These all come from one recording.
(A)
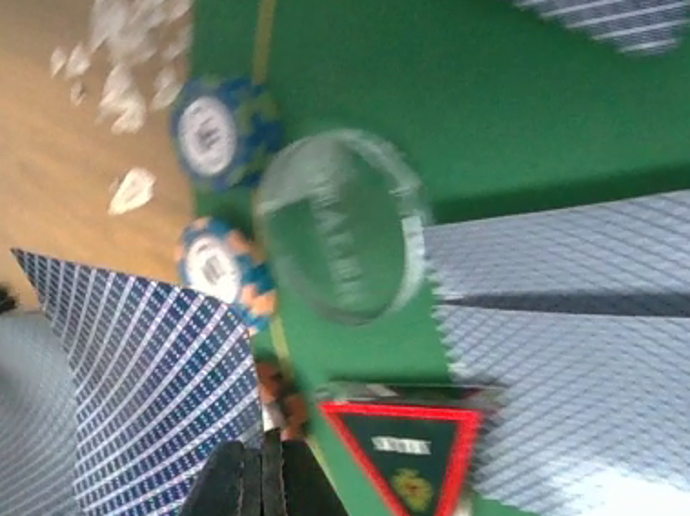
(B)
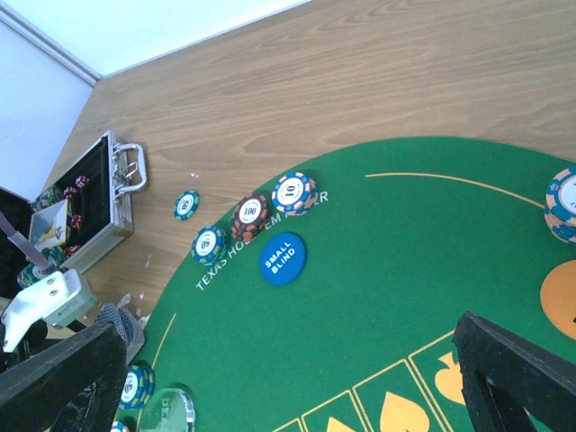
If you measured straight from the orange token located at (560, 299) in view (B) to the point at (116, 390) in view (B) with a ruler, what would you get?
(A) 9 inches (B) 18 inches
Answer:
A
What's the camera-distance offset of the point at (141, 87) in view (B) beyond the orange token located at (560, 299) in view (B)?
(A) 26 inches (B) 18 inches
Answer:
B
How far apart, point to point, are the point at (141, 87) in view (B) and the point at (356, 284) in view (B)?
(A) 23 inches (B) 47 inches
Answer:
A
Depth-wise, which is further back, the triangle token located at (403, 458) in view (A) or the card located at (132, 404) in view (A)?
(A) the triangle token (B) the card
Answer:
A
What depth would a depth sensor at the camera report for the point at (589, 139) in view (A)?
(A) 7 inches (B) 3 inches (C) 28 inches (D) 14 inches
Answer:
A
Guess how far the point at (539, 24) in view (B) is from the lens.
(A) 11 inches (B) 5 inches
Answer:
A
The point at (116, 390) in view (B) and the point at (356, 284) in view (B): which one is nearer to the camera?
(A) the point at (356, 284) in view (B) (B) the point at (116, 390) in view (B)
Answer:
B
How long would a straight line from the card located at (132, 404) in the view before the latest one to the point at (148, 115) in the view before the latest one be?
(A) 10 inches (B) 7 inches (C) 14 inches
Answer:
B
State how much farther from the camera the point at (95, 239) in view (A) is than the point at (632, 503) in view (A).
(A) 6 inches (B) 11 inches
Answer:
A
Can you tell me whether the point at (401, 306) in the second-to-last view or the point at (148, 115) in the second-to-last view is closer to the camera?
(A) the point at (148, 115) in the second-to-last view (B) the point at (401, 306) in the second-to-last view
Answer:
B
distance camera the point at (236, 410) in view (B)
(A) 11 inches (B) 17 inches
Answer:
A
